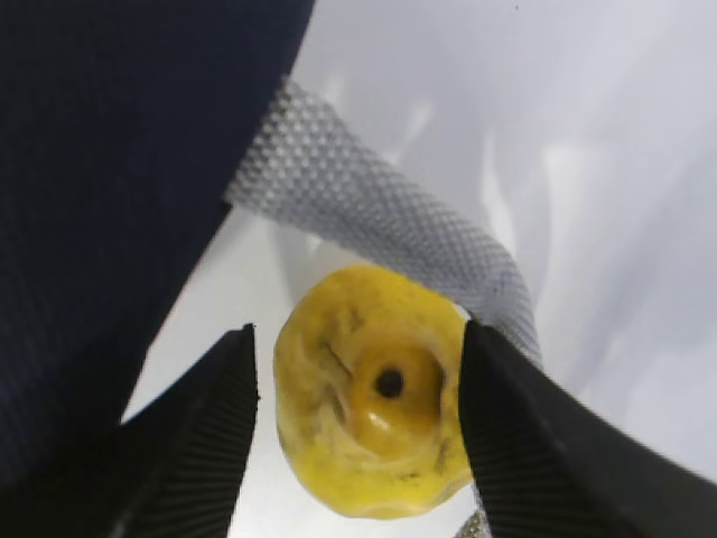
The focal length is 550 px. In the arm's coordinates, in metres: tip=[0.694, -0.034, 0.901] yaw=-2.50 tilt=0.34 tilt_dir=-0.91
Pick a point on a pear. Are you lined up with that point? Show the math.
Pear: at (372, 407)
Going straight down, the gripper lands at: (355, 361)
Offset right in the image ~ 0.003 m
Offset up in the image ~ -0.009 m
Image right, in the arm's axes = (cos(yaw), sin(yaw)) = (cos(-2.50), sin(-2.50)) = (-0.801, -0.598)
Image up, in the arm's axes = (-sin(yaw), cos(yaw)) = (0.598, -0.801)
Move = offset right * image right + offset up * image up = 0.003 * (-0.801, -0.598) + (-0.009) * (0.598, -0.801) = (-0.008, 0.005) m
New position = tip + move = (0.694, -0.034) + (-0.008, 0.005) = (0.686, -0.029) m
Distance to move = sqrt((-0.008)**2 + 0.005**2) = 0.009 m
Lined up (within 0.02 m)? 0.009 < 0.02, so yes
